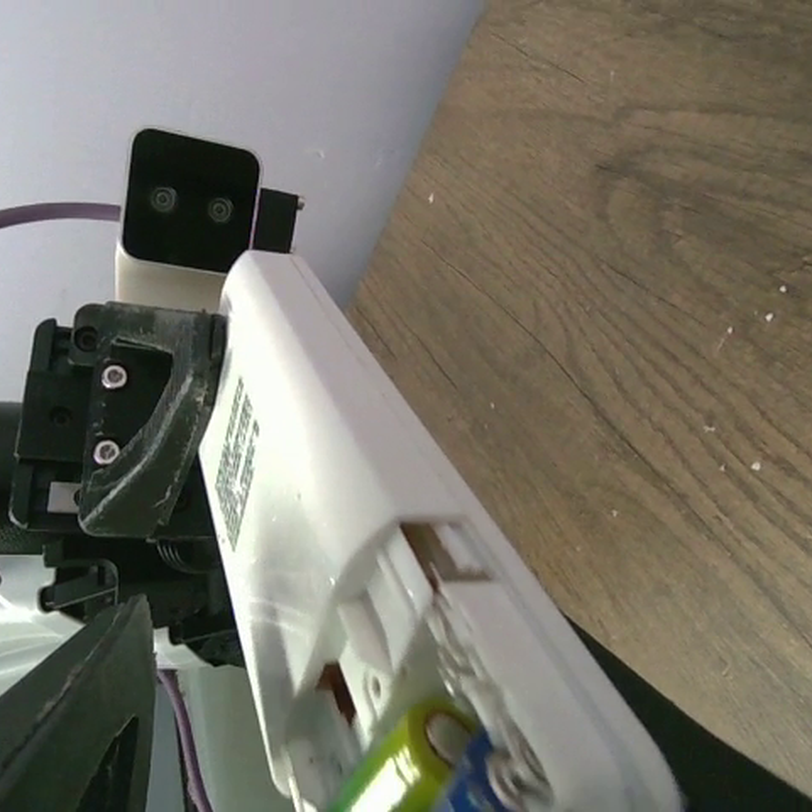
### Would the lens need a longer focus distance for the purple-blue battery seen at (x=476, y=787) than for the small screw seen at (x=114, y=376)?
No

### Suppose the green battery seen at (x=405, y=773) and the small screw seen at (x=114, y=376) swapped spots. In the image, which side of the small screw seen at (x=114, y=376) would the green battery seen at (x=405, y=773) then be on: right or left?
Left

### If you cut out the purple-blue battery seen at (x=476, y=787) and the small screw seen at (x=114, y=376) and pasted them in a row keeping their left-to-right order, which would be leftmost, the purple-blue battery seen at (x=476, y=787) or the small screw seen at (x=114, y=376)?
The small screw

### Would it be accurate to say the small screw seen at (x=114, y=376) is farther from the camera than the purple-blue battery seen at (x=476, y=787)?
Yes

